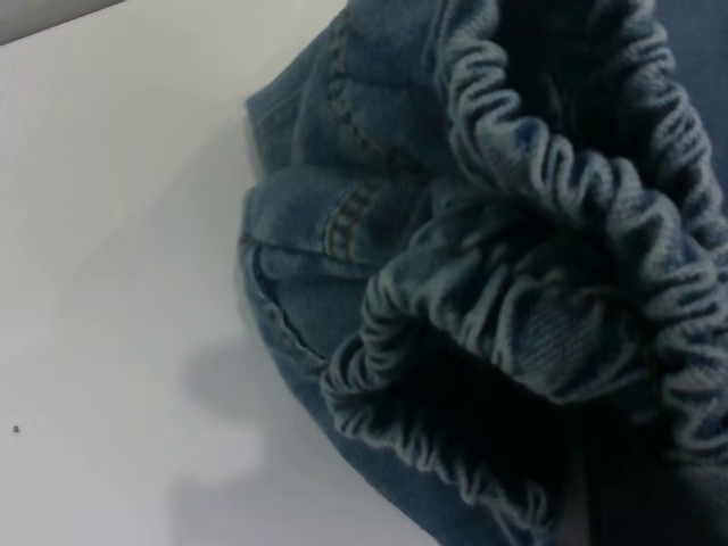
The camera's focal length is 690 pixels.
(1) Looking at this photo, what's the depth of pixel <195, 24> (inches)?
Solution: 14.3
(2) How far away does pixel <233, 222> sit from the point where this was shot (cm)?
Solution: 33.1
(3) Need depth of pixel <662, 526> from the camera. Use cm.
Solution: 8.4
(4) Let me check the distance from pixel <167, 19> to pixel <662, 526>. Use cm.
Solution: 35.3
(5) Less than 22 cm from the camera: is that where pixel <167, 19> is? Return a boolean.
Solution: False
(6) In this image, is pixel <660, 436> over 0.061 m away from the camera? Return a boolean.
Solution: True
